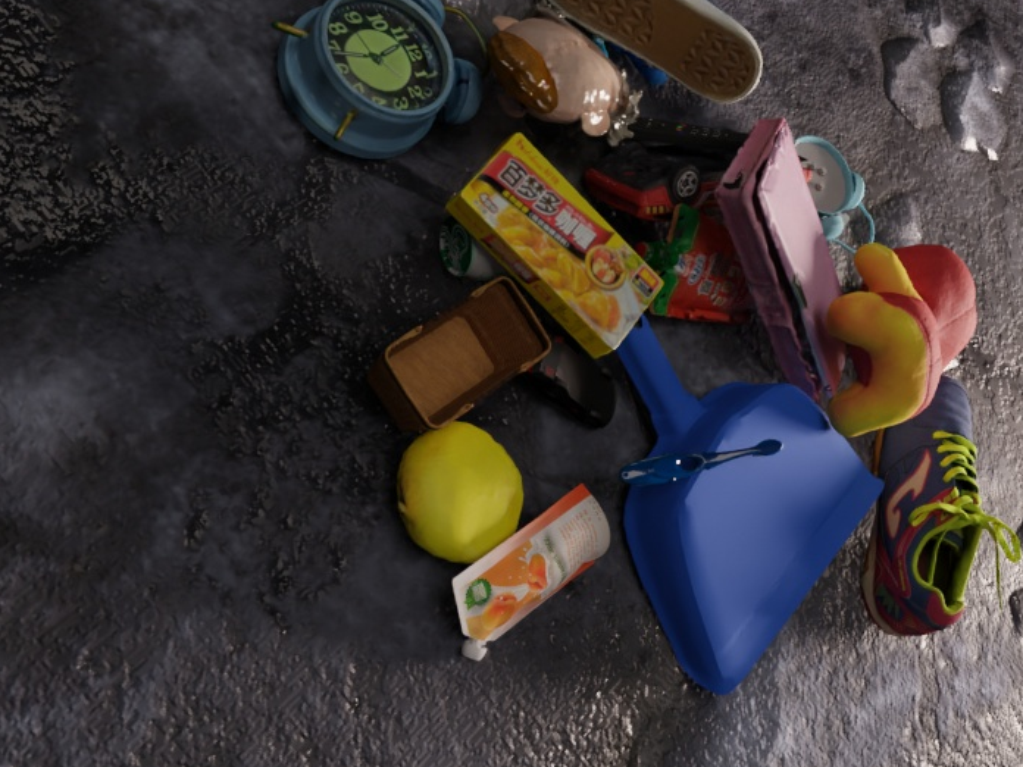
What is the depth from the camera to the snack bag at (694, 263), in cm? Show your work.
Edge pixels: (693, 206), (693, 321)
True span across the view ~ 8.9 cm
Span in the image = 321 - 206 = 115 px
Focal length ~ 1350 px
Distance from the camera = focal length * true span / span in the image = 1350 * 8.9 / 115 = 104.5 cm
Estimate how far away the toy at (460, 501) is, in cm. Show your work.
Edge pixels: (459, 420), (460, 564)
True span across the view ~ 9.5 cm
Span in the image = sqrt((460 - 459)**2 + (564 - 420)**2) = 144 px
Distance from the camera = focal length * true span / span in the image = 1350 * 9.5 / 144 = 89.1 cm
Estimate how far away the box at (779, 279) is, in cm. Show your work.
Edge pixels: (745, 140), (830, 397)
True span across the view ~ 21.3 cm
Span in the image = sqrt((830 - 745)**2 + (397 - 140)**2) = 271 px
Distance from the camera = focal length * true span / span in the image = 1350 * 21.3 / 271 = 106.1 cm
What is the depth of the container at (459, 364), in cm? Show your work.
Edge pixels: (381, 405), (534, 311)
True span across the view ~ 12.0 cm
Span in the image = sqrt((534 - 381)**2 + (405 - 311)**2) = 180 px
Distance from the camera = focal length * true span / span in the image = 1350 * 12.0 / 180 = 90.0 cm
